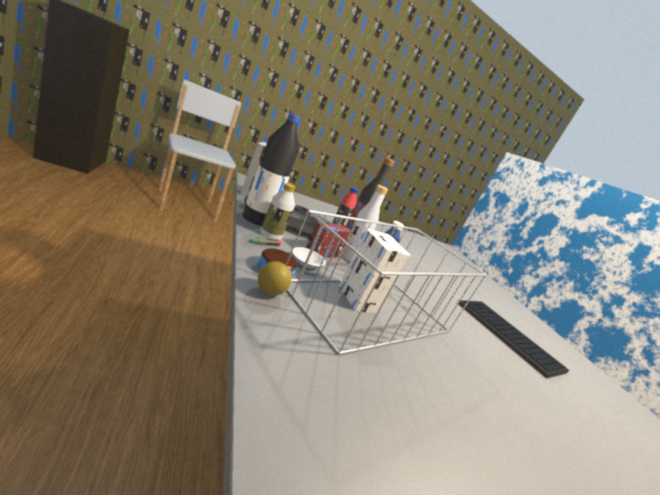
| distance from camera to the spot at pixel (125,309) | 58.8 in |
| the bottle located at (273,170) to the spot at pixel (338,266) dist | 12.3 in |
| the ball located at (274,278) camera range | 25.8 in |
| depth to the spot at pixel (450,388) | 25.9 in |
